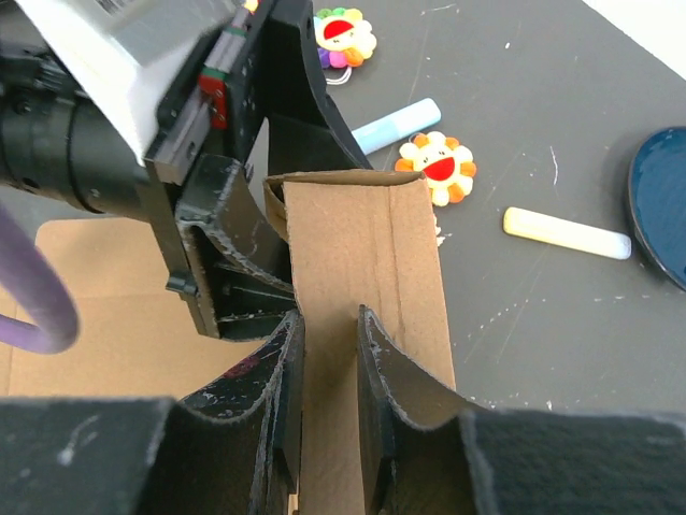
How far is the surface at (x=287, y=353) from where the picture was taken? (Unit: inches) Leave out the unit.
4.0
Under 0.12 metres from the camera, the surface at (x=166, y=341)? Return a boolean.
False
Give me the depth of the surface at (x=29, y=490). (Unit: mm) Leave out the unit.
29
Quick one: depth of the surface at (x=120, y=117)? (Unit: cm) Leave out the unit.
11.1
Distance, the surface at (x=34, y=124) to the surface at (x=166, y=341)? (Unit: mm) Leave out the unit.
190
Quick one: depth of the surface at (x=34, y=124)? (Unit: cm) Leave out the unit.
14.2
